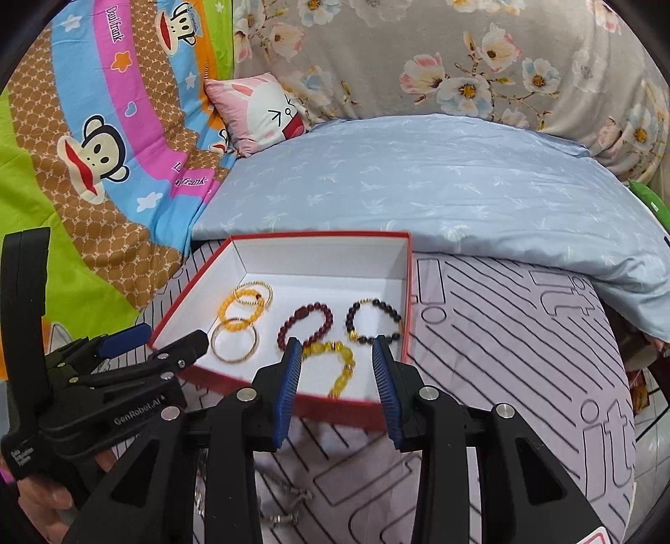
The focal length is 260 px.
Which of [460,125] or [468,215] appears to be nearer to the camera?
[468,215]

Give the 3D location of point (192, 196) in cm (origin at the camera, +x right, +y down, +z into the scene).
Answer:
(-31.3, -18.7, 48.2)

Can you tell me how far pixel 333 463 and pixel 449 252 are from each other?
0.28 metres

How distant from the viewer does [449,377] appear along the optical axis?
7.86 inches

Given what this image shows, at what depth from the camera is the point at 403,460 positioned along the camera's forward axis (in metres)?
0.16

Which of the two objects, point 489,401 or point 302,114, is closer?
point 489,401

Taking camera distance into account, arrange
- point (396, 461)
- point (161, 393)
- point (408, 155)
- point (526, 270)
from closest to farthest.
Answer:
point (161, 393)
point (396, 461)
point (526, 270)
point (408, 155)

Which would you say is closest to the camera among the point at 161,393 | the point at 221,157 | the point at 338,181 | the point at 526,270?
the point at 161,393

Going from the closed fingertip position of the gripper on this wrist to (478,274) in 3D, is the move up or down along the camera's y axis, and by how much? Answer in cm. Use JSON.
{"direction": "up", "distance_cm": 4.5}

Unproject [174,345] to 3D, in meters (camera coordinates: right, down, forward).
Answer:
(-0.099, 0.039, 0.134)

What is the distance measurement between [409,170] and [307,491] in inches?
20.87

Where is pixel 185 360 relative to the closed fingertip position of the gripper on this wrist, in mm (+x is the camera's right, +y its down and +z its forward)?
(-95, 13, 8)

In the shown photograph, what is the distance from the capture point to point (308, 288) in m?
0.31

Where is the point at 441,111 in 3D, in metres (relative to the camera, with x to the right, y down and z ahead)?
(0.410, -0.664, 0.796)

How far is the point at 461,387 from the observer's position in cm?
19.0

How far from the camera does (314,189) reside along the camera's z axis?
1.486ft

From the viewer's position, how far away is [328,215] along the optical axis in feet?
1.23

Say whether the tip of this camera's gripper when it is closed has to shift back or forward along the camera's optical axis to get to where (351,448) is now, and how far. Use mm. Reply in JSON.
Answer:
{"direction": "forward", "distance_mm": 41}

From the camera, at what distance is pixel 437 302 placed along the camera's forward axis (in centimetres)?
26.4

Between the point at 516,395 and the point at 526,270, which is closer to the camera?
the point at 516,395

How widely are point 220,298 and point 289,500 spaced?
0.798 ft

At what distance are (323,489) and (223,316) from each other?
22.7cm

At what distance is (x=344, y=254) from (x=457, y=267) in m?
0.14

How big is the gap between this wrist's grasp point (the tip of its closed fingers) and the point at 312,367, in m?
0.11

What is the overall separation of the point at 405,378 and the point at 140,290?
0.50m

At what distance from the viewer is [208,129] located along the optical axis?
2.198 ft

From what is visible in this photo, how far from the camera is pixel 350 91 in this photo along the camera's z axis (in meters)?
0.83
